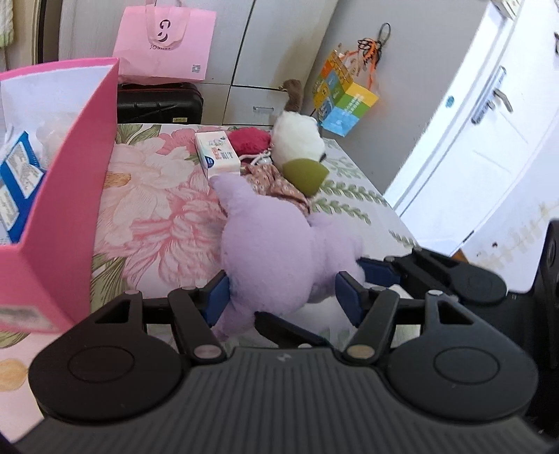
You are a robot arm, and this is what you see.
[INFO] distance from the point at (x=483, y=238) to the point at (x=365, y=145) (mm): 1092
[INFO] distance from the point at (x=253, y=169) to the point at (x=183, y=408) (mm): 264
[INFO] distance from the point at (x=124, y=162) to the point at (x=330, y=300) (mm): 276
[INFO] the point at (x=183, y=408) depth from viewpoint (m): 0.04
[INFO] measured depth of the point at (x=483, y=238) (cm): 123
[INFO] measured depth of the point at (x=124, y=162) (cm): 27
